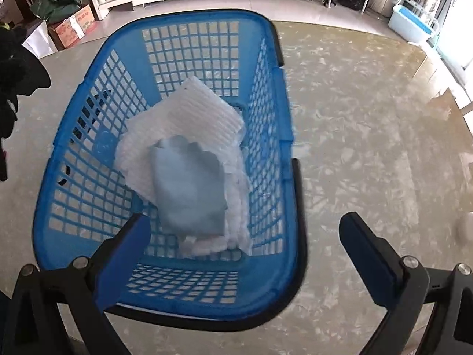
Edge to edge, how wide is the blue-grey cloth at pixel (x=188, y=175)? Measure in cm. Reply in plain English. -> The real-world width of the blue-grey cloth at pixel (x=188, y=175) is close to 6.3cm.
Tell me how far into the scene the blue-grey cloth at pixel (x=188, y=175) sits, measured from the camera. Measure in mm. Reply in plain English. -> The camera is separated from the blue-grey cloth at pixel (x=188, y=175) by 196mm.
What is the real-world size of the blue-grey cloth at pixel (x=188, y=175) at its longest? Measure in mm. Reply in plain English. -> Taking its longest dimension, the blue-grey cloth at pixel (x=188, y=175) measures about 95mm.
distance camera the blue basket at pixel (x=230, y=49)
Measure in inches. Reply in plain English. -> In this image, the depth of the blue basket at pixel (x=230, y=49) is roughly 8.9in.
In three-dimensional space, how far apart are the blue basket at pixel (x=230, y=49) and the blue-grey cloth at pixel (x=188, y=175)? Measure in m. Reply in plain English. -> Measured in 3D, the distance from the blue basket at pixel (x=230, y=49) to the blue-grey cloth at pixel (x=188, y=175) is 0.140m.
